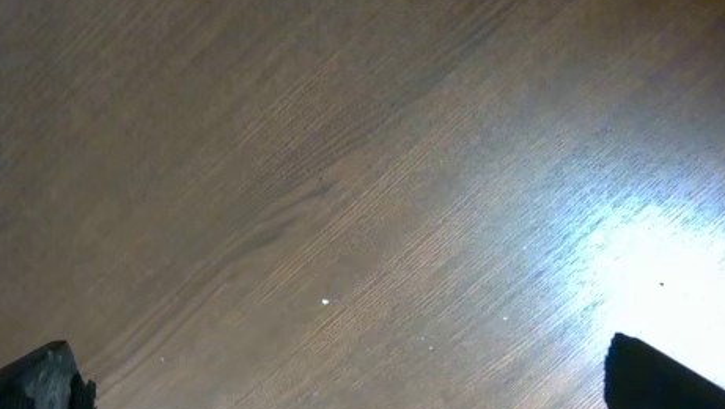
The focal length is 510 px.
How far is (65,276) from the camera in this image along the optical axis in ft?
1.198

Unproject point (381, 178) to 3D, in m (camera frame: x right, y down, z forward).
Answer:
(0.013, -0.019, 0.369)

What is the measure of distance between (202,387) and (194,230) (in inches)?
4.78

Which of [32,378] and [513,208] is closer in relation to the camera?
[32,378]

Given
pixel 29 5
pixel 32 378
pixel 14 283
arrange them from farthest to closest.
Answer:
pixel 14 283 > pixel 29 5 > pixel 32 378

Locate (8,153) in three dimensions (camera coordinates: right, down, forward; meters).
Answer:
(-0.258, -0.037, 0.350)

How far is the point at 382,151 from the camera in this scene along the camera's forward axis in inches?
14.40

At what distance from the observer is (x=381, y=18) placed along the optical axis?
352mm

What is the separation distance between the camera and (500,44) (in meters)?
0.359

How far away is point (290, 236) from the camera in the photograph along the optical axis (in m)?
0.371

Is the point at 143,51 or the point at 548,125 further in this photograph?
the point at 548,125

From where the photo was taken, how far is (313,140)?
36.2 cm

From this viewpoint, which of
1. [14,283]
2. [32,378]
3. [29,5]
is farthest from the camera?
[14,283]

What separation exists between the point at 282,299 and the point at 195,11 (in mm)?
216

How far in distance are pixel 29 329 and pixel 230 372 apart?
15.6 centimetres

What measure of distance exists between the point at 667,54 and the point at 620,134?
0.063 meters

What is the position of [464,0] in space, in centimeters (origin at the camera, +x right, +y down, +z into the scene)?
(7.0, -14.1, 35.4)

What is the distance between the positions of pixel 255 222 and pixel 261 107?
0.083 metres

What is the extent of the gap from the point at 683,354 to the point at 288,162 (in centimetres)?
32.6

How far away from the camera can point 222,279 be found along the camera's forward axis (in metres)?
0.372

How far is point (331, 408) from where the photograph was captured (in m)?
0.392

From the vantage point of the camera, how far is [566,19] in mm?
360

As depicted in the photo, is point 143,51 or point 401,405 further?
point 401,405
